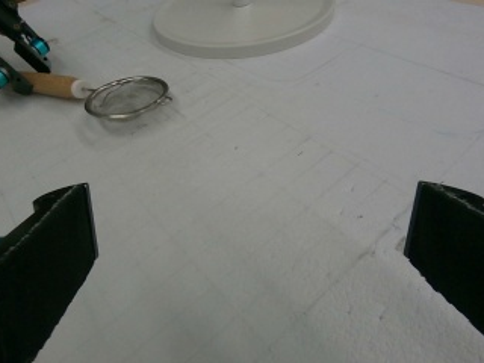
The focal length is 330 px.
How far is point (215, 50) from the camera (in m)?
0.319
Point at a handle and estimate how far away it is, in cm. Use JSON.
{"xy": [53, 85], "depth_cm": 30.0}
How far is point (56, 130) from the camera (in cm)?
27.6
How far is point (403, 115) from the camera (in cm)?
23.3
